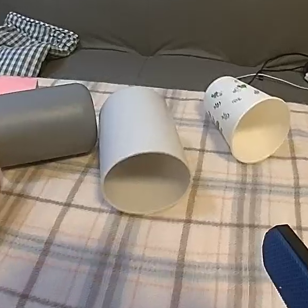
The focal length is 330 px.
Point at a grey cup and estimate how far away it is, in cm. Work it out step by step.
Location: (40, 124)
Opposite edges: (33, 89), (47, 162)
Span in pixels = √((47 - 33)² + (162 - 89)²) = 74 px
True span ≈ 6.9 cm
Distance = focal length · true span / span in pixels = 330 · 6.9 / 74 = 30.8 cm
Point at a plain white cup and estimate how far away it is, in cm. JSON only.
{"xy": [141, 145], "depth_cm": 23.6}
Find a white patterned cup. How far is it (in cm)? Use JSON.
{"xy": [246, 116], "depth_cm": 28.3}
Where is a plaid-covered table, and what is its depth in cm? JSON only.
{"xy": [128, 305], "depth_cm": 20.4}
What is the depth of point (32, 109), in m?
0.286
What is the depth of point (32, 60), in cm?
83.2
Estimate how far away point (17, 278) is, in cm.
21.8
